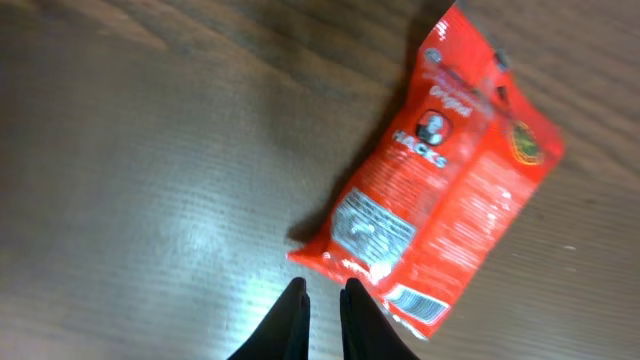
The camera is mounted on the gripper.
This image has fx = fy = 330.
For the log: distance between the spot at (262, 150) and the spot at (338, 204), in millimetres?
54 millimetres
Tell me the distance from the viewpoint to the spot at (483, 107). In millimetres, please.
170 millimetres
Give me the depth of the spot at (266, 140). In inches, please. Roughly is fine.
7 inches
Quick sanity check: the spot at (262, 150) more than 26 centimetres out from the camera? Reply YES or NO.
NO
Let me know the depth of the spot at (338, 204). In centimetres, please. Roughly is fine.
19 centimetres
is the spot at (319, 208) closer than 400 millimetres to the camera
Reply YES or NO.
YES
